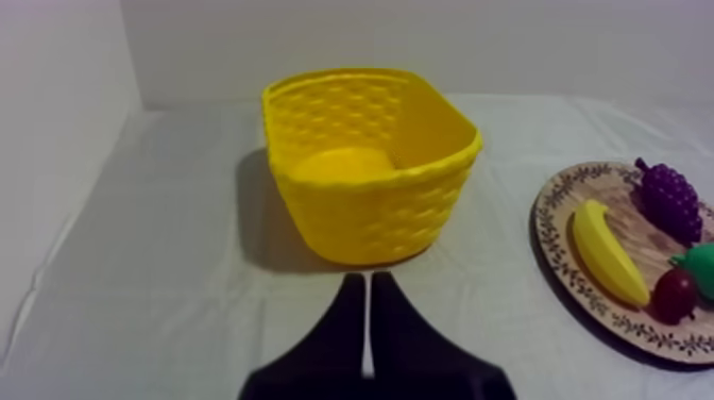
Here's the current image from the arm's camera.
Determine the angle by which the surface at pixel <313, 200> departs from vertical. approximately 10 degrees
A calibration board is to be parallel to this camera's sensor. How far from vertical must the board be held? approximately 39 degrees
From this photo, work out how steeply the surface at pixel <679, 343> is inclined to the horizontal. approximately 4 degrees
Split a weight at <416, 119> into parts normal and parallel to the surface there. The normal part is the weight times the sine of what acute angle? approximately 15 degrees
